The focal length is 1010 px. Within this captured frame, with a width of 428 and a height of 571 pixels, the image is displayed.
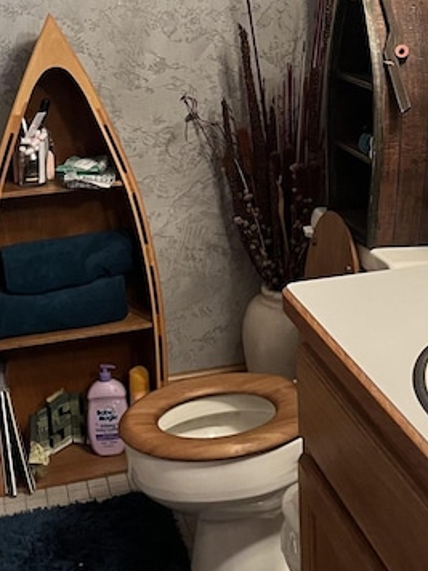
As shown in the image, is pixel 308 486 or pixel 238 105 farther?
pixel 238 105

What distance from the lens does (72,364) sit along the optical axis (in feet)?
9.84

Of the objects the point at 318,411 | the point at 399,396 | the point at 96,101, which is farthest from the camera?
the point at 96,101

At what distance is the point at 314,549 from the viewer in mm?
1716

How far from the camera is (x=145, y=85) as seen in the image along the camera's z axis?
2.85 meters

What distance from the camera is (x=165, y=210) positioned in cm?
298

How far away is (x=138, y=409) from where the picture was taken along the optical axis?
236cm

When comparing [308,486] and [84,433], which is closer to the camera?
[308,486]

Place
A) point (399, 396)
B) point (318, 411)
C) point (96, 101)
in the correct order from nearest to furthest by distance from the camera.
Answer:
point (399, 396) → point (318, 411) → point (96, 101)

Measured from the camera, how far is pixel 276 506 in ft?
7.32

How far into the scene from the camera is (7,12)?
8.84ft

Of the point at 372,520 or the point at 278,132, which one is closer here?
the point at 372,520

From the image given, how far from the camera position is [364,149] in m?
2.20

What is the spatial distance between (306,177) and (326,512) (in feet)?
4.40

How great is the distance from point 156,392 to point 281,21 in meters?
1.14

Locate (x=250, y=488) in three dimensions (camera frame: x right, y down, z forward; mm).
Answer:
(79, 407, 2146)

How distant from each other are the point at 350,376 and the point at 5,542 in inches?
57.4

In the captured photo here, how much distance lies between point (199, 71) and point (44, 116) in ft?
1.53

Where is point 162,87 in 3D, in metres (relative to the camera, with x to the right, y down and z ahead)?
(-0.15, -0.56, 2.86)

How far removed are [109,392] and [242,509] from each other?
0.78 m

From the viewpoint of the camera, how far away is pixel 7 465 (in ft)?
9.27

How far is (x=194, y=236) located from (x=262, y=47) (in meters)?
0.59

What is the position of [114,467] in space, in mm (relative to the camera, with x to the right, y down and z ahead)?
(-262, 482, 2876)
